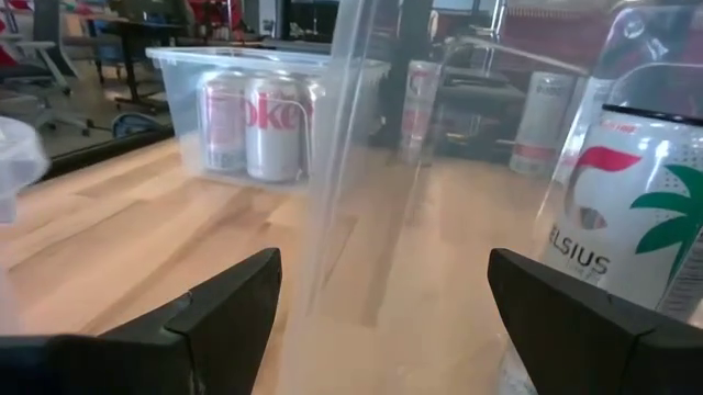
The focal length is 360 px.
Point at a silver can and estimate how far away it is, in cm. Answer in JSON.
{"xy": [275, 92], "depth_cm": 36.5}
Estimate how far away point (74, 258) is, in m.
0.28
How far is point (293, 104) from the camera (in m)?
0.37
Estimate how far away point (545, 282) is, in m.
0.08
